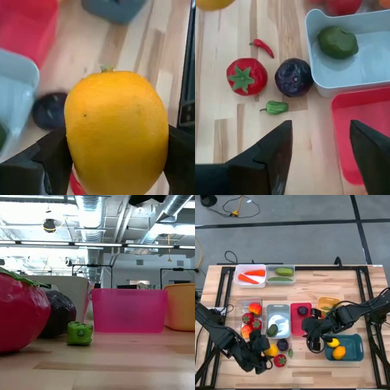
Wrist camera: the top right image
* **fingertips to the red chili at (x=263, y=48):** left 9.5 cm, up 2.7 cm and forward 27.2 cm
